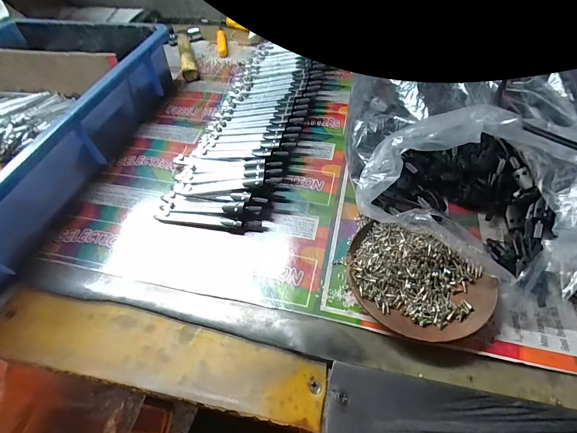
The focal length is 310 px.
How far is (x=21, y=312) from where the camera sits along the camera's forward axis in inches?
10.70

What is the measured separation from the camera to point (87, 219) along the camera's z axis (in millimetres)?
321

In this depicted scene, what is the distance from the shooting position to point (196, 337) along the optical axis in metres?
0.25

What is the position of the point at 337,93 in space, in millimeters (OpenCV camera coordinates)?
(70, -176, 440)

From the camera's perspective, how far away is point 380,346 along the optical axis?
0.777ft

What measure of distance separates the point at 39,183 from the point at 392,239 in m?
0.33

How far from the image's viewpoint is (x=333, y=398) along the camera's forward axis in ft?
0.69

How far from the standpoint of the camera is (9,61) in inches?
15.47

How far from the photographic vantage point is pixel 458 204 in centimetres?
31.2

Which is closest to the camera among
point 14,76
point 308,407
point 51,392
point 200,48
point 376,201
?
point 308,407

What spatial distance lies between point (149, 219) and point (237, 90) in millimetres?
230

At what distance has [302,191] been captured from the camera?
33.6cm

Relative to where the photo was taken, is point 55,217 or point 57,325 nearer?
point 57,325

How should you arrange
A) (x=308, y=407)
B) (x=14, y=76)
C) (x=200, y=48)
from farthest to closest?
(x=200, y=48)
(x=14, y=76)
(x=308, y=407)

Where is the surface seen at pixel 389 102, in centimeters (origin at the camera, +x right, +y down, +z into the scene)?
(11.6, -13.1, 35.2)

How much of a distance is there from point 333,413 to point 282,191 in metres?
0.21

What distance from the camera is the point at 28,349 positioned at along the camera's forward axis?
257 millimetres

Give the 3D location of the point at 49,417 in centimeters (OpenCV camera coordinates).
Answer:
(-36.4, 30.6, 46.6)

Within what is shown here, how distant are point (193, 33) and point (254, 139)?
1.117ft

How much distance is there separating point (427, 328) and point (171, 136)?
36.1 cm

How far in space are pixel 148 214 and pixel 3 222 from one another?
0.377ft

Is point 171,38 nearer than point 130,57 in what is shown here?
No

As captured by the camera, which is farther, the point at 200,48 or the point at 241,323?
the point at 200,48
